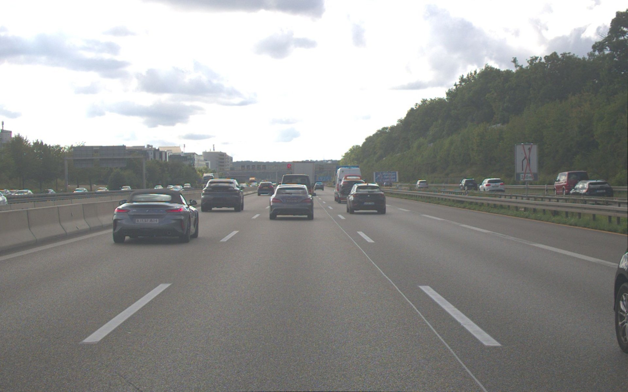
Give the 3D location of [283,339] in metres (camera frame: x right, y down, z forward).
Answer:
(-0.28, 1.41, 10.79)

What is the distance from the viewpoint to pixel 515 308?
1365 centimetres

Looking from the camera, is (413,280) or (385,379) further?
(413,280)

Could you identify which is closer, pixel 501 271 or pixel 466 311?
pixel 466 311

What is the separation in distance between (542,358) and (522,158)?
52227mm

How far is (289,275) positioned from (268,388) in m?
9.98

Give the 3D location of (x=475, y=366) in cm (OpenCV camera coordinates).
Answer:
(135, 143, 923)

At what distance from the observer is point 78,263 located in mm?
20333

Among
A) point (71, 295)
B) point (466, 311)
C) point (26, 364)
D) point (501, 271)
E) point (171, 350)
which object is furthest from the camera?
point (501, 271)

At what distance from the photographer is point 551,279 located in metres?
17.7

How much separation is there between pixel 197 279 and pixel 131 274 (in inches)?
53.3

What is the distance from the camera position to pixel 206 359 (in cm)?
961

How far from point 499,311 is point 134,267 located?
8.26 meters

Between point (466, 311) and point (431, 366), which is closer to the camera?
point (431, 366)

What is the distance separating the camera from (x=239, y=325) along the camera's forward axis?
11.9m

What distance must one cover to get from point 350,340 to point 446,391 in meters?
2.62

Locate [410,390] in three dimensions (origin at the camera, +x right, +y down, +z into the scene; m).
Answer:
(0.73, 1.45, 8.24)

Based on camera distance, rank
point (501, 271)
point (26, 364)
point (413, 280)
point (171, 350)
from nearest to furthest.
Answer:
point (26, 364)
point (171, 350)
point (413, 280)
point (501, 271)

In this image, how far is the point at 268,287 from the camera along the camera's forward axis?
52.7 ft

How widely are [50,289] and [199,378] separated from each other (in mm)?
7568

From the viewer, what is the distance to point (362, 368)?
9241 millimetres

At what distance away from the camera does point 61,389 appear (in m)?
8.23

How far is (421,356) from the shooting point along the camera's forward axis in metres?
9.90
